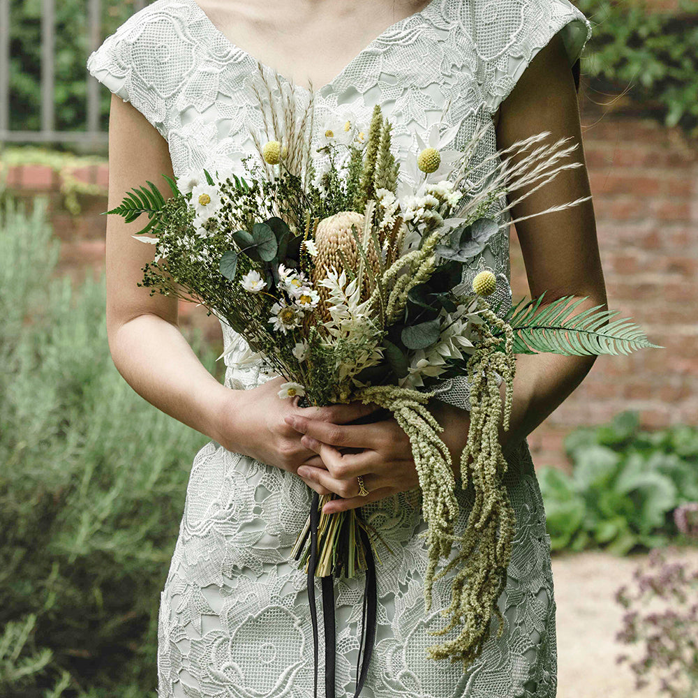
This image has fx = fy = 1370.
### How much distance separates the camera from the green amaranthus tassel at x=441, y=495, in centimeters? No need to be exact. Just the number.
123

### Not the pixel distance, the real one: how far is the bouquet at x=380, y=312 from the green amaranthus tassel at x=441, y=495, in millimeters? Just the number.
175

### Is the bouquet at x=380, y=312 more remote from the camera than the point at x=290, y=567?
No.

